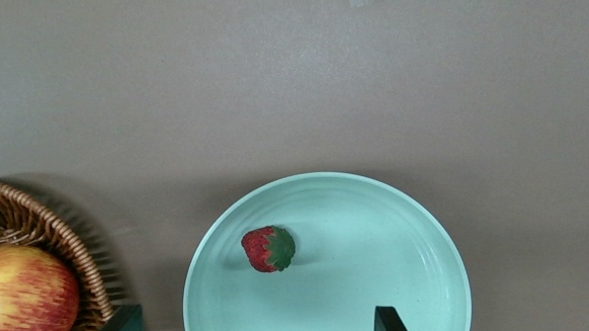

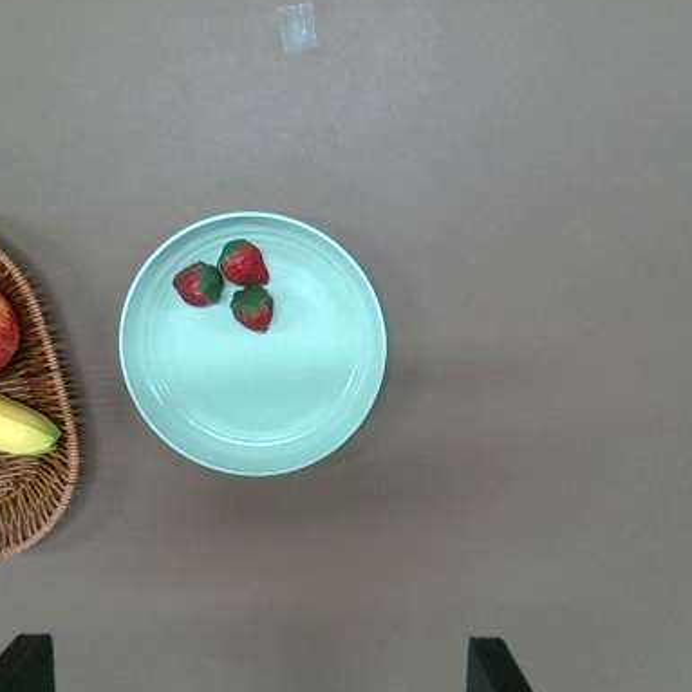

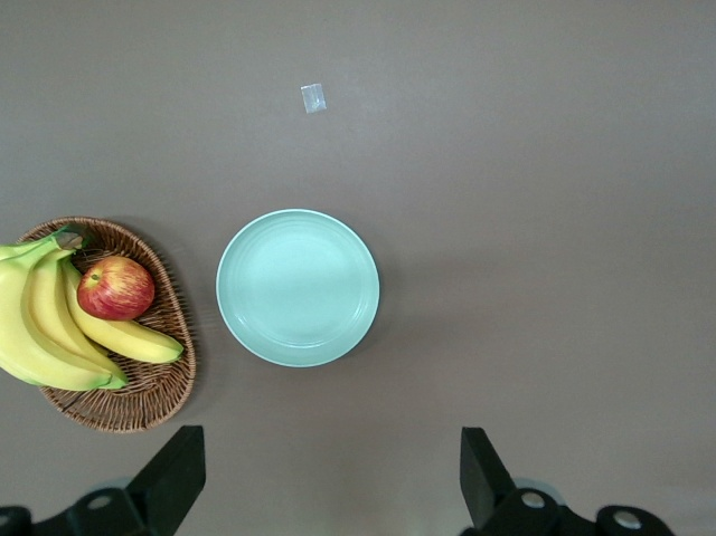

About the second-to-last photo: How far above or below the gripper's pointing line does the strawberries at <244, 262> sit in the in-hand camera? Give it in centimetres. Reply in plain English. Viewed through the wrist-mounted camera, the strawberries at <244, 262> are displaced vertically from the gripper's boresight by 12.1 cm up.
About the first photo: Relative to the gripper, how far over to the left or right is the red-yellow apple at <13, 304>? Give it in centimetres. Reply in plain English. For the fingers to line up with the red-yellow apple at <13, 304>, the hand should shift 14.9 cm left.
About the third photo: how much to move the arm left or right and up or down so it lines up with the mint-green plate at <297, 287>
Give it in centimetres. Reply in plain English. Aiming the tool tip at the mint-green plate at <297, 287> without moving forward requires 7.1 cm left and 1.0 cm up.
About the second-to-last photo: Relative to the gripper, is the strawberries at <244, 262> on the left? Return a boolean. True
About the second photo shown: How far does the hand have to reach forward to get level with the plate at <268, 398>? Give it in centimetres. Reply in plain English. Measured along the approach axis, the fingertips are short of the plate at <268, 398> by 38.5 cm.
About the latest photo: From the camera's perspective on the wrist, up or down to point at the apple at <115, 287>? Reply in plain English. To line up on the apple at <115, 287>, the camera view shows the gripper should go up.
